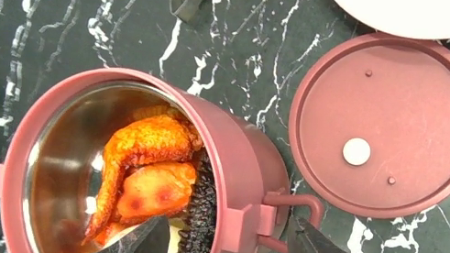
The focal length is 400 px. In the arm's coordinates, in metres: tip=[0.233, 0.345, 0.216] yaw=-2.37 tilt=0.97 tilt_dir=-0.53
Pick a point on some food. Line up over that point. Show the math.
Food: pixel (159, 138)
Going straight down, the gripper lands at: (321, 209)
Gap right in the picture ~ -0.073 m
Gap up in the picture ~ 0.047 m
Picture right, in the arm's axes = (cos(yaw), sin(yaw)) = (cos(-2.37), sin(-2.37)) = (-0.717, -0.697)
Picture up, in the arm's axes = (-sin(yaw), cos(yaw)) = (0.697, -0.717)
Move = gap right * picture right + gap up * picture up = -0.073 * (-0.717, -0.697) + 0.047 * (0.697, -0.717) = (0.085, 0.017) m
Target = tip + move = (0.233, 0.345) + (0.085, 0.017) = (0.318, 0.362) m
Length of the move = sqrt(0.085**2 + 0.017**2) = 0.087 m
Already lined up (within 0.02 m)? 0.087 >= 0.02, so no
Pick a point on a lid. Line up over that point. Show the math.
Lid: pixel (386, 124)
Going straight down, the gripper lands at: (321, 209)
Gap right in the picture ~ 0.054 m
Gap up in the picture ~ 0.067 m
Picture right, in the arm's axes = (cos(yaw), sin(yaw)) = (cos(-2.37), sin(-2.37)) = (-0.717, -0.697)
Picture up, in the arm's axes = (-sin(yaw), cos(yaw)) = (0.697, -0.717)
Move = gap right * picture right + gap up * picture up = 0.054 * (-0.717, -0.697) + 0.067 * (0.697, -0.717) = (0.008, -0.086) m
Target = tip + move = (0.233, 0.345) + (0.008, -0.086) = (0.241, 0.259) m
Length of the move = sqrt(0.008**2 + (-0.086)**2) = 0.086 m
Already lined up (within 0.02 m)? 0.086 >= 0.02, so no
